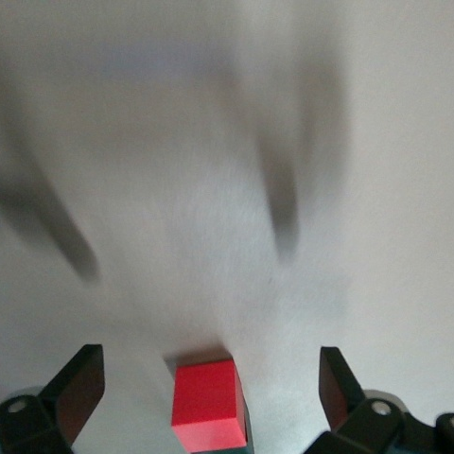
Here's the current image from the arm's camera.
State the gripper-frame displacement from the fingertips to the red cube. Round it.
Left: 0.00m, down: 0.04m and forward: 0.02m

